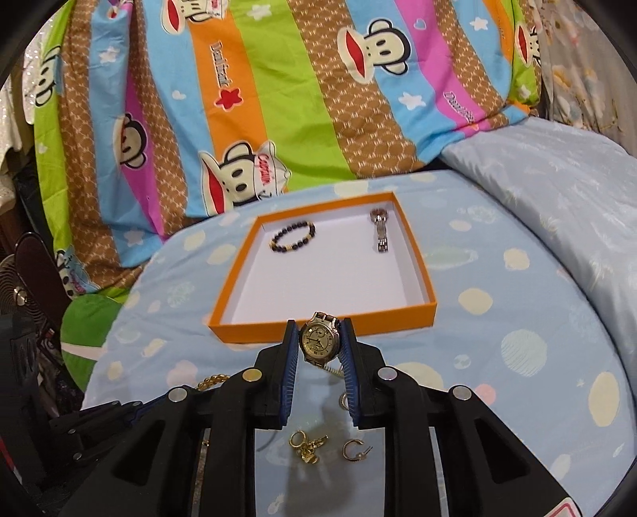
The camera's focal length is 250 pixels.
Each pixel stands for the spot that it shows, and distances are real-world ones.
| dist the spot at (200, 220) to the spot at (228, 177) | 13.6 cm |
| the spot at (321, 426)/the spot at (200, 220) closer to camera | the spot at (321, 426) |
| sensor-to-spot at (439, 79) distance | 44.3 cm |
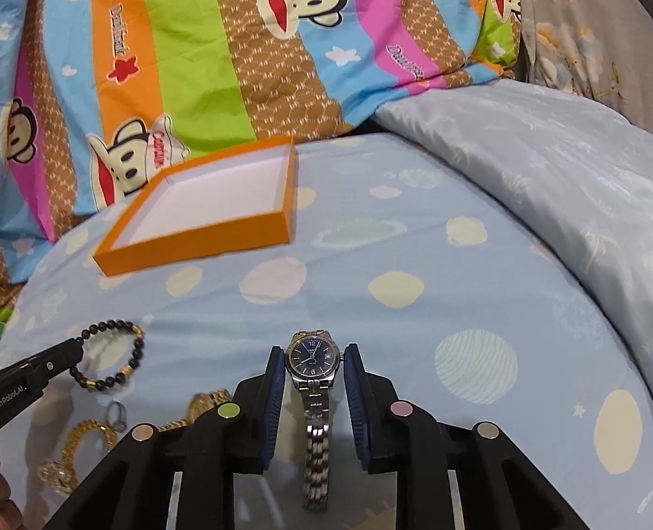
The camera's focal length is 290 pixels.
| dist the spot at (248, 192) to the spot at (331, 264) | 16.1 cm |
| the spot at (248, 192)/the spot at (216, 398) closer to camera | the spot at (216, 398) |
| sensor-to-spot at (462, 353) distance | 14.0 cm |
